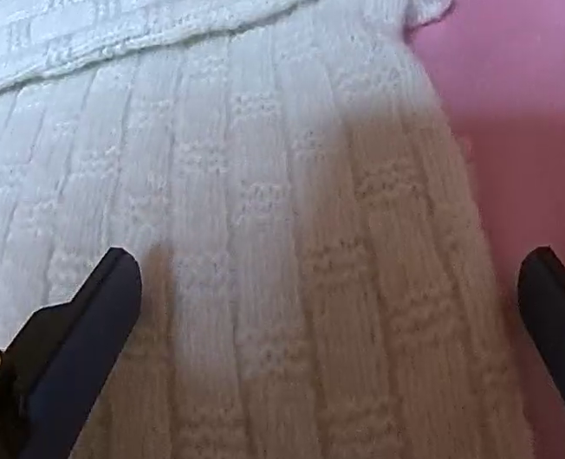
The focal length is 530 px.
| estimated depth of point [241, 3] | 168 mm. |
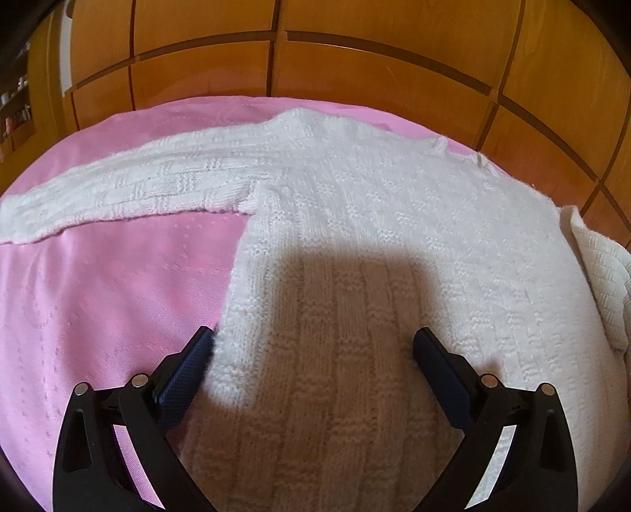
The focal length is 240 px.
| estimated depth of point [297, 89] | 342 mm. |
